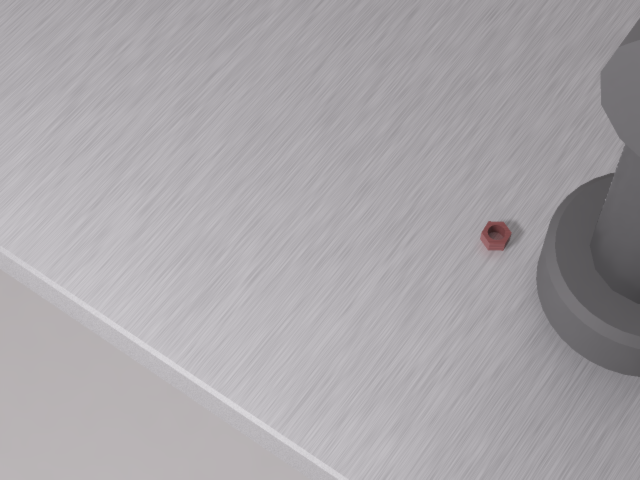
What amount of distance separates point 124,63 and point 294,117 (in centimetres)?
9.9

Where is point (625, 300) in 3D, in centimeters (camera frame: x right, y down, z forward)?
(13.6, 2.7, 54.9)

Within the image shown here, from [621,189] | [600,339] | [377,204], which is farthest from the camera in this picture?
[377,204]

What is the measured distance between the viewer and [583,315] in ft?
1.80

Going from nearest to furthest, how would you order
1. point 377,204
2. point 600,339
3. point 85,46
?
point 600,339 → point 377,204 → point 85,46

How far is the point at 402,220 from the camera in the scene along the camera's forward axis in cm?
61.4

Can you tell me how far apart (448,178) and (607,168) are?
8.1 cm

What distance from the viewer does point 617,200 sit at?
1.685 feet

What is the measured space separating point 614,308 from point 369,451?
12.6cm

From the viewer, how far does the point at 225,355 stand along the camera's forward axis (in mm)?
576

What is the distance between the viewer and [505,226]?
60.4 cm

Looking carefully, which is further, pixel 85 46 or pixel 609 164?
pixel 85 46

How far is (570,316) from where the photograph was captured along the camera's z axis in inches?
21.82

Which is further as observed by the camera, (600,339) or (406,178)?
(406,178)

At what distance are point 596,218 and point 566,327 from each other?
0.173 ft

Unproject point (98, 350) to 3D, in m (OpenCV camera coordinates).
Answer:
(-0.247, 0.123, 1.377)

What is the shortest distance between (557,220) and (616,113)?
0.13m

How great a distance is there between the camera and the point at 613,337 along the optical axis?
0.54m

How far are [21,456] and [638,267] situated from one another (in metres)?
0.93

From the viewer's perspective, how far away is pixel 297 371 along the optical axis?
571 millimetres

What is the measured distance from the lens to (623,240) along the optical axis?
0.52 metres

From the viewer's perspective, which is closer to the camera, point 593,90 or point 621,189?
point 621,189

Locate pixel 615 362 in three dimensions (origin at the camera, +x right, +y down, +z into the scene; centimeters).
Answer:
(13.3, 5.5, 55.8)
